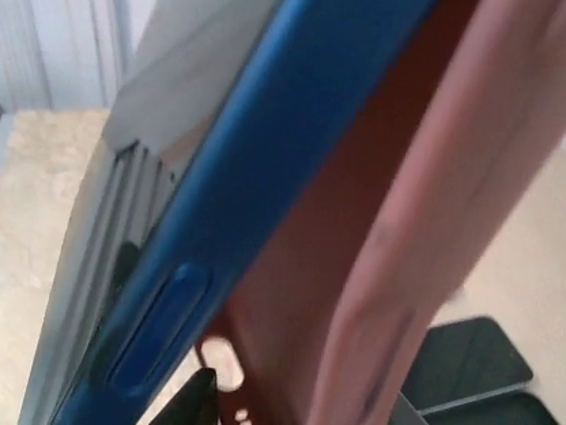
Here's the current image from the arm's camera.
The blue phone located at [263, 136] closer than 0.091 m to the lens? yes
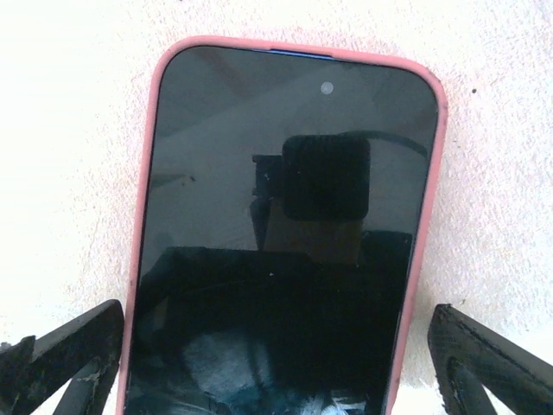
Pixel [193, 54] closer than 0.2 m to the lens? yes
